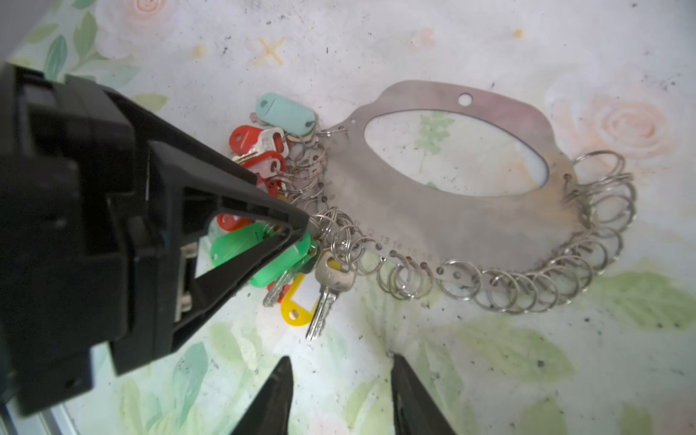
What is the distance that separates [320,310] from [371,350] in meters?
0.037

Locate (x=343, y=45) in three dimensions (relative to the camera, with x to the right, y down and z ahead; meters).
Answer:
(0.002, -0.130, 0.183)

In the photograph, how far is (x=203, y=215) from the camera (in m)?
0.073

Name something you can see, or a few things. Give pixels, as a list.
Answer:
- keyring (451, 226)

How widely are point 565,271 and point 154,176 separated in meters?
0.194

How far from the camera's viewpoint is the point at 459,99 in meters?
0.163

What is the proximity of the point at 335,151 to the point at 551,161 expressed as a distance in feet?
0.438

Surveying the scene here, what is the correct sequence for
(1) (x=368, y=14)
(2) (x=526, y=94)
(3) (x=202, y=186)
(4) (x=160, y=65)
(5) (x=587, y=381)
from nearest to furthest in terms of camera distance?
(3) (x=202, y=186) < (5) (x=587, y=381) < (2) (x=526, y=94) < (1) (x=368, y=14) < (4) (x=160, y=65)

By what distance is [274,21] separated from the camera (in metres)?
0.197

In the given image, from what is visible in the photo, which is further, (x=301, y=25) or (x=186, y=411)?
(x=301, y=25)

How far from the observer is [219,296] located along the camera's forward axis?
0.097 metres

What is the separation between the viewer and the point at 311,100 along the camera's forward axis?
180 mm

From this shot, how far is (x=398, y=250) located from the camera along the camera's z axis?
15.3 centimetres

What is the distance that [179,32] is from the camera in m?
0.210

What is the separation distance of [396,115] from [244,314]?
6.37 inches

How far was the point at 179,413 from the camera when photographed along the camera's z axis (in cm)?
15.8

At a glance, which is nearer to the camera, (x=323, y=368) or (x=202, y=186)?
(x=202, y=186)

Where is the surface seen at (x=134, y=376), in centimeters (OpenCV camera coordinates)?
(-14.1, 9.3, 16.6)
